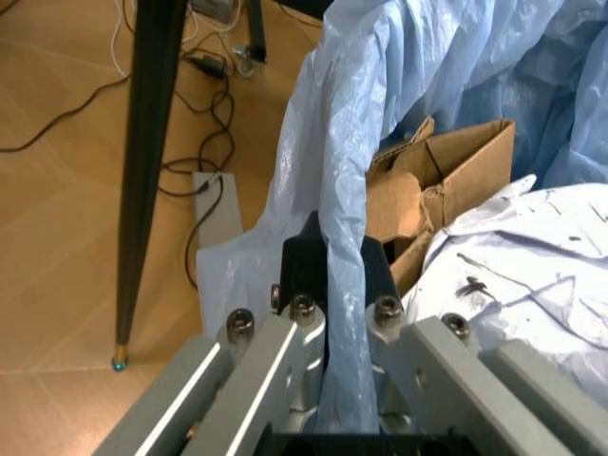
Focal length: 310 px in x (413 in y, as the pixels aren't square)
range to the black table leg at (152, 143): 38.5 centimetres.
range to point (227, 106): 123.1 centimetres.
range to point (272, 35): 158.0 centimetres.
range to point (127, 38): 116.5 centimetres.
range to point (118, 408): 68.1 centimetres.
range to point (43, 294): 72.2 centimetres.
